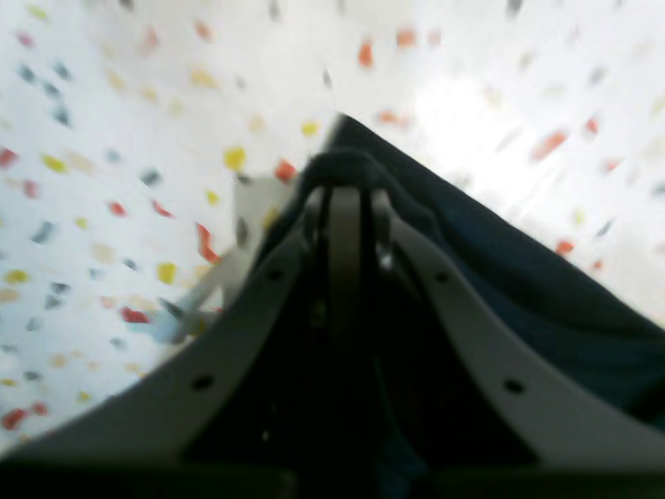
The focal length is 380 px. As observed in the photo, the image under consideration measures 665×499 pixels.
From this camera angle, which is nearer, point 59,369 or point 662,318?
point 662,318

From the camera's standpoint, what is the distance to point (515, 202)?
17.6 cm

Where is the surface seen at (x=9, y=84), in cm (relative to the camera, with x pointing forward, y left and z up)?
(19.6, 15.9, 8.2)

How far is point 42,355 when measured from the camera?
0.742 feet

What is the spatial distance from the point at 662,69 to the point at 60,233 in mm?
303

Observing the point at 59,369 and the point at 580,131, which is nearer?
the point at 580,131

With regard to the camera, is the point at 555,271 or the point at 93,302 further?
the point at 93,302

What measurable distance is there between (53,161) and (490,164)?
0.218 metres

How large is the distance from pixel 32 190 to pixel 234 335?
0.656 feet

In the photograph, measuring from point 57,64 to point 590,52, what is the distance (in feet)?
0.817

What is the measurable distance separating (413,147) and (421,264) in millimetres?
106

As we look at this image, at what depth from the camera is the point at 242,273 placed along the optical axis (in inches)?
7.89

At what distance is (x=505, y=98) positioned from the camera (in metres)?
0.169

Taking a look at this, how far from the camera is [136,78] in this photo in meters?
0.188

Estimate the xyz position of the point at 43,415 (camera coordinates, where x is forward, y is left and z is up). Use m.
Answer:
(0.234, 0.170, -0.098)

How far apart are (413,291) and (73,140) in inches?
7.80

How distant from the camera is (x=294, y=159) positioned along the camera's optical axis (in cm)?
18.6

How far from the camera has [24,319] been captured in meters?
0.223

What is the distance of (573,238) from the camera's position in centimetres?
17.6

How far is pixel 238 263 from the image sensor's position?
20.0cm

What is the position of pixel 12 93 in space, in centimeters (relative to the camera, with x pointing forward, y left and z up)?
(19.7, 15.8, 7.7)
